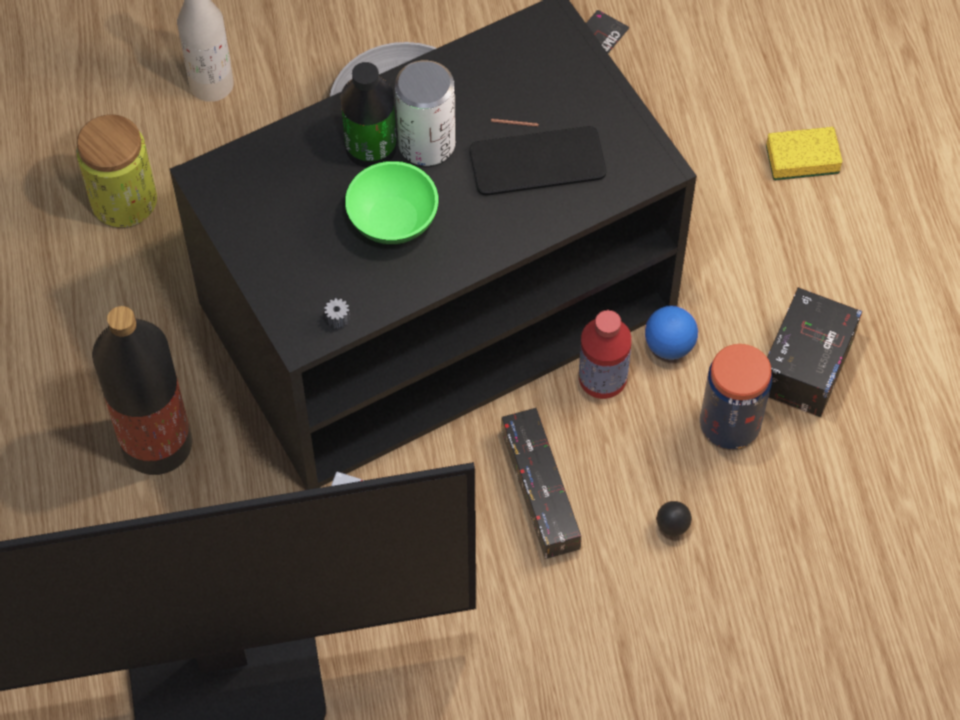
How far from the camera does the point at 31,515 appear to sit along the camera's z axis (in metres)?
2.711

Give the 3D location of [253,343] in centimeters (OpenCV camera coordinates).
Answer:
(-26.3, -1.9, 259.5)

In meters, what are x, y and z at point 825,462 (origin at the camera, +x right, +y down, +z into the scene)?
(0.425, 0.126, 2.743)

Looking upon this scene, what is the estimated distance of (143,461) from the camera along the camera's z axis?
2.706m

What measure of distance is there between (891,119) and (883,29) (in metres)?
0.150

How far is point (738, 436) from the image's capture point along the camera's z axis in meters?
2.716

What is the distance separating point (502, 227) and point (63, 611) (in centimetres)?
65.2

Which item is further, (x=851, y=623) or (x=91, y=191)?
(x=91, y=191)

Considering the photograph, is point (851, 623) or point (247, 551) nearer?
point (247, 551)

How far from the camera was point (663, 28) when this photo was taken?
10.049 ft

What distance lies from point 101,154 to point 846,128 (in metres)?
0.983

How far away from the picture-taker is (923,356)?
9.234 feet

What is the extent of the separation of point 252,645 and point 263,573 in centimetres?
19.6

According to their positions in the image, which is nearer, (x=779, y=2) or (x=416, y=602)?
(x=416, y=602)

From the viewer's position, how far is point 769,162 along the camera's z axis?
9.691 ft

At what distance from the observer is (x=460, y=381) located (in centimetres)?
278.4

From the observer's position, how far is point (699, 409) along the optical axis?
2.779 metres
